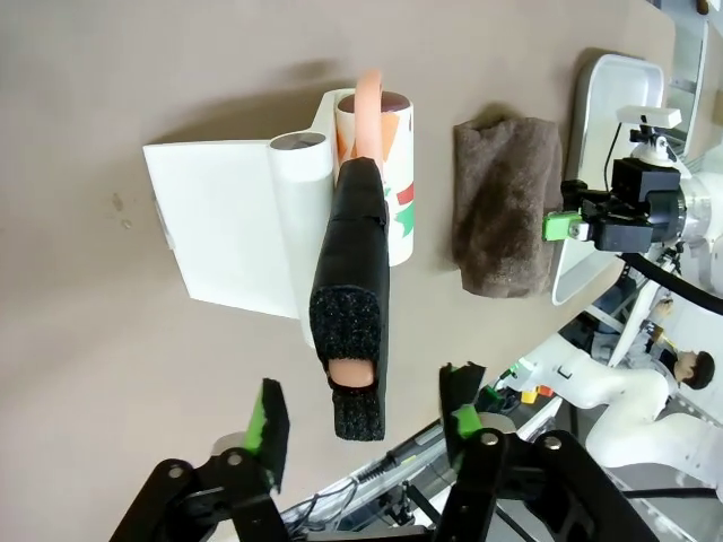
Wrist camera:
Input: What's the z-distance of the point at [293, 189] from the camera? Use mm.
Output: Roughly 155 mm
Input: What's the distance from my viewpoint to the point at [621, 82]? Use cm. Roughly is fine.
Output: Roughly 45 cm
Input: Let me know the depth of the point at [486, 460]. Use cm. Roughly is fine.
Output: Roughly 9 cm
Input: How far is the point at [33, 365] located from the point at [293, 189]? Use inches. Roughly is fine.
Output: Roughly 8 in
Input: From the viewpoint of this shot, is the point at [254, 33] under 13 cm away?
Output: No
